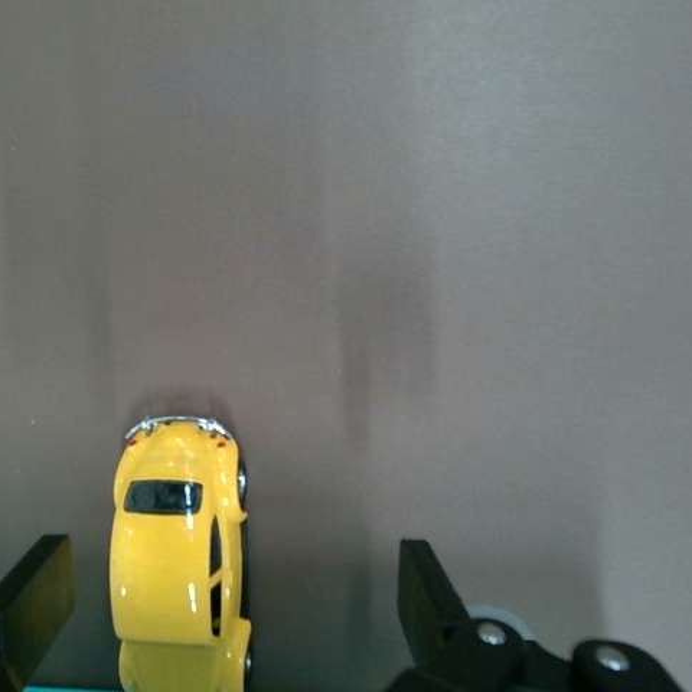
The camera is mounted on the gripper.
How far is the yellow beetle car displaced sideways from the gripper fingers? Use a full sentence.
The lateral move that lines the hand up with the yellow beetle car is 2cm left.
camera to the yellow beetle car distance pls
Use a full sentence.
From the viewpoint of this photo, the yellow beetle car is 18cm away.
